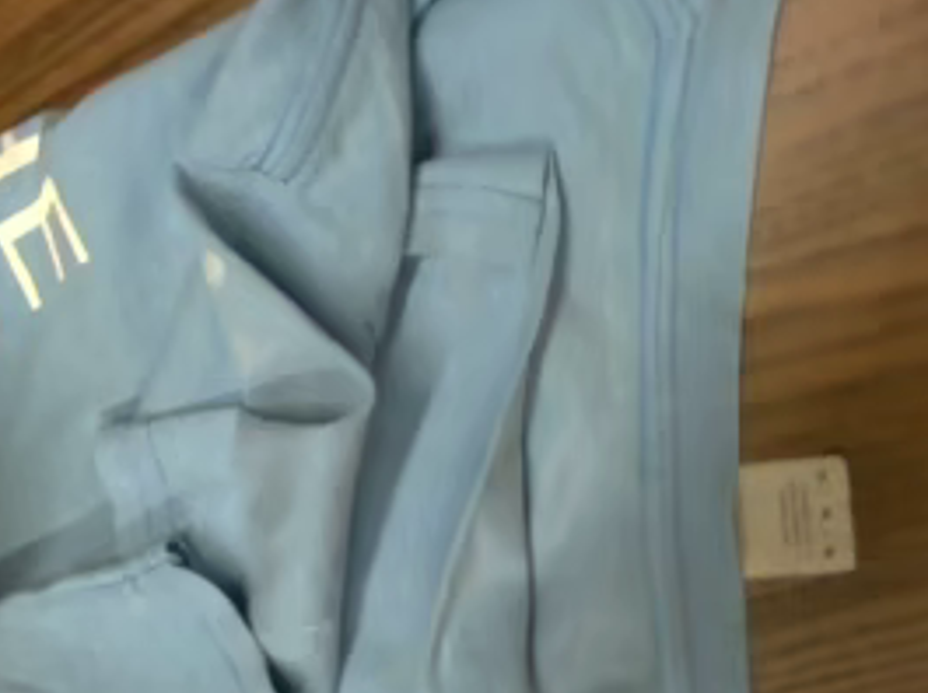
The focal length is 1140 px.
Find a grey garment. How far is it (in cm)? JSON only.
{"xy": [155, 474], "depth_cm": 28.0}
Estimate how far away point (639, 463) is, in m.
0.261
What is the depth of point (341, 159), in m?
0.238
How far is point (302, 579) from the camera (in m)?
0.255
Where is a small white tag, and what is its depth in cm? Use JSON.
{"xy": [800, 544], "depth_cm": 25.4}
